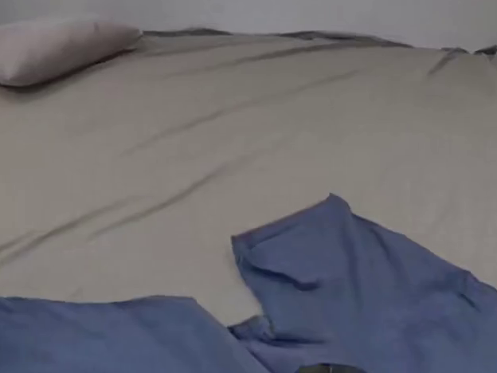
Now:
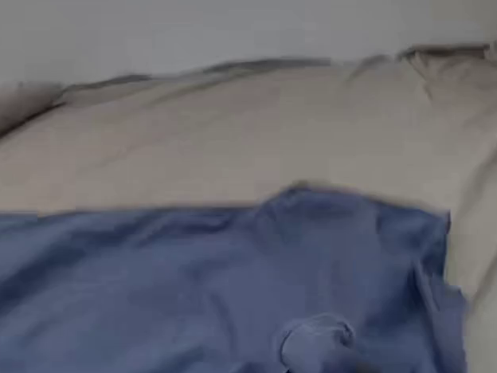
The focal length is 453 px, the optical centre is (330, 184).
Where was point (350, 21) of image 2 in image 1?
[434, 9]
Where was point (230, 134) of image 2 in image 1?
[320, 113]
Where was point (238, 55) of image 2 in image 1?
[318, 25]
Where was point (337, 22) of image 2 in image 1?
[422, 8]
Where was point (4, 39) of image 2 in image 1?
out of view
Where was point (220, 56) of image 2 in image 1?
[299, 23]
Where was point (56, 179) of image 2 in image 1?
[138, 135]
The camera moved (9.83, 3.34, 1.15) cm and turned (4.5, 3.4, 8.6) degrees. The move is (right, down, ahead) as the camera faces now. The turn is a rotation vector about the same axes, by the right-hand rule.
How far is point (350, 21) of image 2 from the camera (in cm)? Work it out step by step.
In image 1: (434, 9)
Lens distortion: too large to triangulate
Estimated depth: about 126.4 cm
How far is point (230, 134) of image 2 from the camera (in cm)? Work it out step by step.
In image 1: (320, 113)
Lens distortion: small
With the camera's turn undone = (320, 113) rotated by (-4.5, -3.4, -8.6) degrees = (286, 153)
Disparity in x = 286 - 230 = 56 px
Pixels from centre = 286 - 330 = -44 px
Depth = (focal length * move right - pixels from centre * move ahead) / disparity = (453 * 9.83 - (-44) * 1.15) / 56 = (4452.99 - (-50.6)) / 56 = 4503.59 / 56 = 80.4 cm
